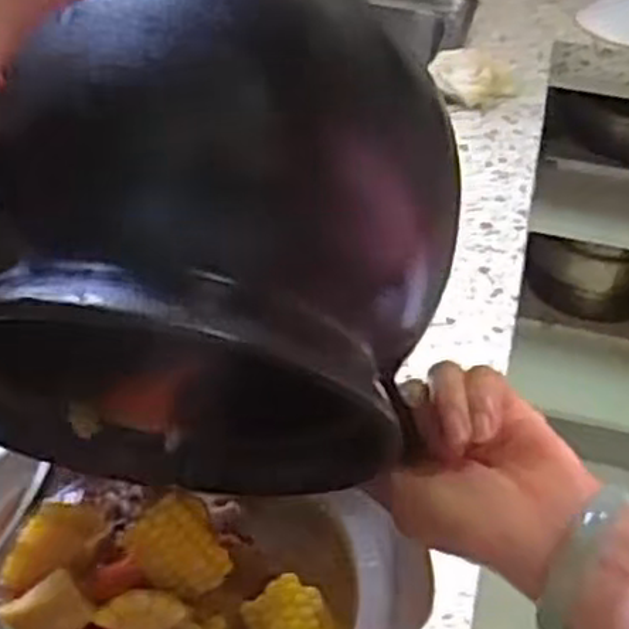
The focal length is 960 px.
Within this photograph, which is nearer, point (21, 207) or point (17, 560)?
point (21, 207)

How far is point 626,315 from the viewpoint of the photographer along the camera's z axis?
6.028 feet

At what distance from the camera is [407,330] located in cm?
40.1

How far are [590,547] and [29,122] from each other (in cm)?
26.0

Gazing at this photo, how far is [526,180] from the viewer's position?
93.6 cm

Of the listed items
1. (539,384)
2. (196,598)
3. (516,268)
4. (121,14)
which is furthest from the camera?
(539,384)

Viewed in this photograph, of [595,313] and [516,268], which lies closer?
[516,268]

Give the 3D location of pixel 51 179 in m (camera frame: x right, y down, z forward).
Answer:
(-0.089, -0.046, 0.325)

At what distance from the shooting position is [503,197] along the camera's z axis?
2.988ft

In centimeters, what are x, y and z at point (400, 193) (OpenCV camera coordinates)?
(3.4, -4.8, 38.0)

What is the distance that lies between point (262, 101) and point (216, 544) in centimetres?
21.6

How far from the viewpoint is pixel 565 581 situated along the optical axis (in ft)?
1.23

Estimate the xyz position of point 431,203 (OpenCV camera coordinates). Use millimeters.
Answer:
(48, -45, 390)

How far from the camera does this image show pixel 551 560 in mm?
379

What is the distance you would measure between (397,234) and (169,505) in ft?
0.55

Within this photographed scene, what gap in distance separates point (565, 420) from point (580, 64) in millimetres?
692

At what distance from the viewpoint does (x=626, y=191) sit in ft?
5.14

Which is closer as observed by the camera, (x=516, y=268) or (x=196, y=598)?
(x=196, y=598)

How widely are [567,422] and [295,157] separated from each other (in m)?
1.46

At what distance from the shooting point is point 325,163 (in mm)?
359

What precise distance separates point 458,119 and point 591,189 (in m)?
0.58

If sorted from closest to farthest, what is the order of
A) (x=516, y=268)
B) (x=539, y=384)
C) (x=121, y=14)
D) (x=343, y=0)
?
1. (x=121, y=14)
2. (x=343, y=0)
3. (x=516, y=268)
4. (x=539, y=384)

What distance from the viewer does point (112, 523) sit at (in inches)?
18.32
